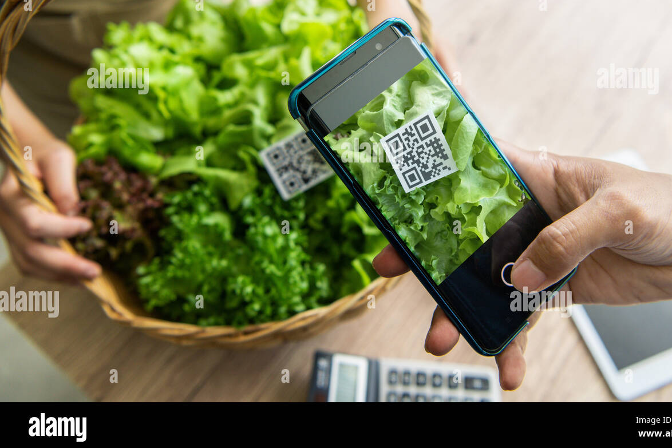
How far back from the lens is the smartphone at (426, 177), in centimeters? 31.9cm
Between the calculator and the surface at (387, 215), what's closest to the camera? the surface at (387, 215)
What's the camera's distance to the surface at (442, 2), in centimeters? 57.0cm
